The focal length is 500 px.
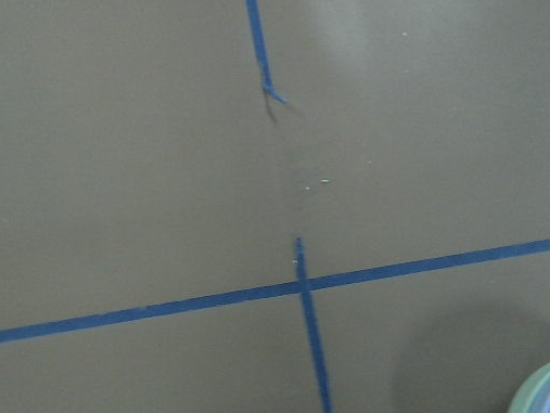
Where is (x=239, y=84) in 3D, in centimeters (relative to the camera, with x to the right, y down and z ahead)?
(-3.2, -10.9, 44.9)

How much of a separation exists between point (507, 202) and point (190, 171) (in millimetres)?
274

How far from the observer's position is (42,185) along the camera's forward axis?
1.428 feet

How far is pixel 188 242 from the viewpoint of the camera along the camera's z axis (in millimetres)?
426

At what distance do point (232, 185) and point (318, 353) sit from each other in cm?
15.7

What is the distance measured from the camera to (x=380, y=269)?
420 millimetres

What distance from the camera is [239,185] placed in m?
0.43

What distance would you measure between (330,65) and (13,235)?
1.018ft

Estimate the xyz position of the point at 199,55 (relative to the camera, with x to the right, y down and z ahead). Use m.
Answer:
(-0.068, -0.135, 0.453)

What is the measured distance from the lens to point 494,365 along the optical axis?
0.40m

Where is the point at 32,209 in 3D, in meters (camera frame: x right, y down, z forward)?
(-0.206, 0.003, 0.432)

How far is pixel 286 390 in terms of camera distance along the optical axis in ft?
1.32

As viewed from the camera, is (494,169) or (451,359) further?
(494,169)

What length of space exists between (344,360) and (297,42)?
27.9 cm

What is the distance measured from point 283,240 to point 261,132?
9.6 cm

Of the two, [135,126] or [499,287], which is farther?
[135,126]

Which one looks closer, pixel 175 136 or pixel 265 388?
pixel 265 388

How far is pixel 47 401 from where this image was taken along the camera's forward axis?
1.326 ft

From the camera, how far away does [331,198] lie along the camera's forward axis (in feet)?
1.41

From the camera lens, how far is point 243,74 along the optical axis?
45.0cm

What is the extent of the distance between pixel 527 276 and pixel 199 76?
0.33 m
